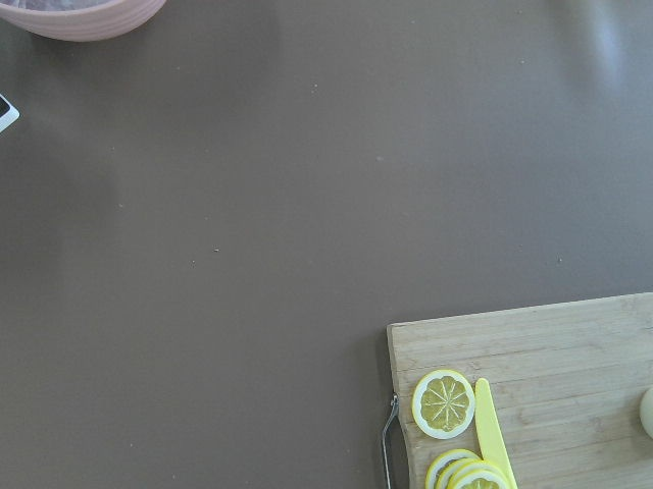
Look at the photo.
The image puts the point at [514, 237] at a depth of 41.2cm.
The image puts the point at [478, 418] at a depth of 34.8cm.
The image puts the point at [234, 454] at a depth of 36.0cm.
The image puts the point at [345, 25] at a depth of 41.1cm.
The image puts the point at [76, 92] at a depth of 37.5cm.
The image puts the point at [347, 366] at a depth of 38.0cm.
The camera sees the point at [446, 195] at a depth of 40.8cm.
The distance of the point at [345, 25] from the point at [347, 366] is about 28.9cm.
